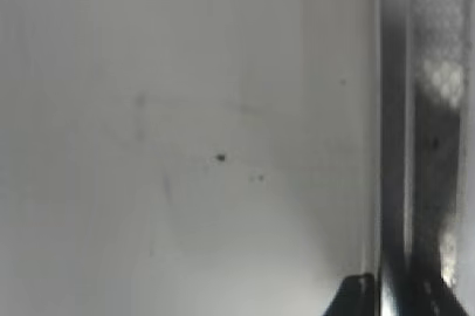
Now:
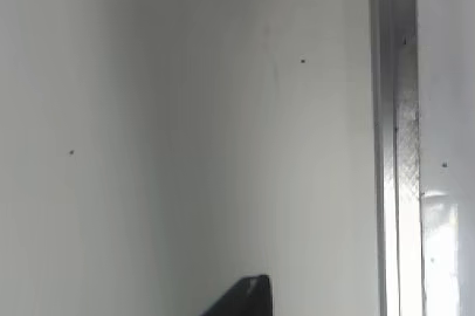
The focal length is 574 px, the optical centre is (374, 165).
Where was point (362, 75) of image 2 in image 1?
[360, 178]
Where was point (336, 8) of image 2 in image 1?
[305, 43]
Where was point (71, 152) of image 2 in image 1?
out of view
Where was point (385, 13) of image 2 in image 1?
[413, 56]
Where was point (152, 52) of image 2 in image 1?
out of view
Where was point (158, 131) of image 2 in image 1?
out of view
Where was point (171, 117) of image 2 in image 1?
out of view
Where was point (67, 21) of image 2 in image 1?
out of view
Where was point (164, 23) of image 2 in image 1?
out of view
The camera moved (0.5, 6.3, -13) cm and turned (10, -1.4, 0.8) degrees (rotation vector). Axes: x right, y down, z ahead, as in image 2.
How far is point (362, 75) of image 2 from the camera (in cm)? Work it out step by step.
In image 1: (360, 178)
Lens distortion: small
With the camera's turn undone = (360, 178) rotated by (-10, 1.4, -0.8) degrees = (375, 280)
Shift in y = 280 - 75 = 205 px
Pixels from centre = 280 - 165 = 115 px
Depth = (focal length * move down - pixels from centre * move ahead) / shift = (574 * 6.3 - 115 * (-13)) / 205 = (3616.2 - (-1495)) / 205 = 5111.2 / 205 = 24.9 cm
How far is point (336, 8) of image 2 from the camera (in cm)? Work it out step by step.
In image 1: (305, 43)
Lens distortion: small
With the camera's turn undone = (305, 43) rotated by (-10, 1.4, -0.8) degrees = (320, 146)
Shift in y = 146 - 8 = 138 px
Pixels from centre = 146 - 165 = -19 px
Depth = (focal length * move down - pixels from centre * move ahead) / shift = (574 * 6.3 - (-19) * (-13)) / 138 = (3616.2 - 247) / 138 = 3369.2 / 138 = 24.4 cm
